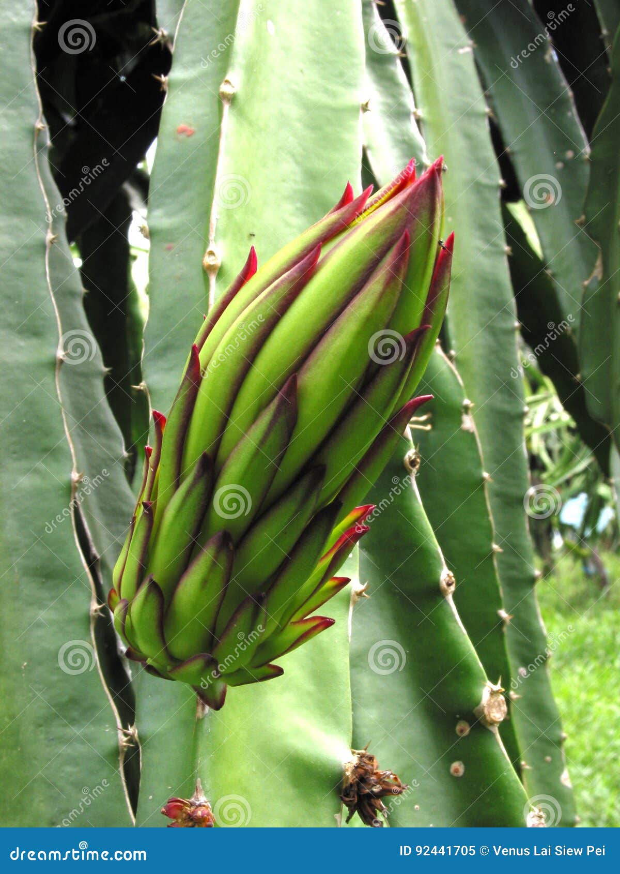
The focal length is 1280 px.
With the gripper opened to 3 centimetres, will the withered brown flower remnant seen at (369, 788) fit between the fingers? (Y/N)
Y
